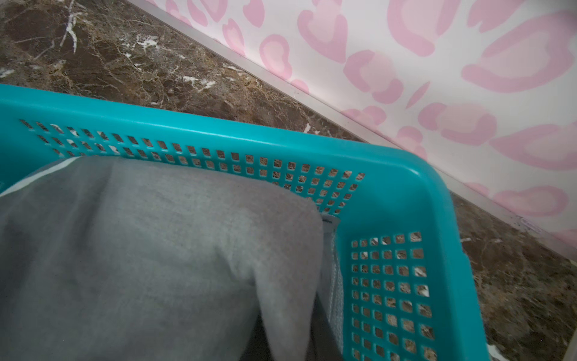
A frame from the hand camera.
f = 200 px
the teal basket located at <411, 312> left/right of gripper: right
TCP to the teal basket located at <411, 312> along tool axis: 0.023 meters
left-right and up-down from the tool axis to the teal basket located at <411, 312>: right 0.084 meters and down 0.046 meters
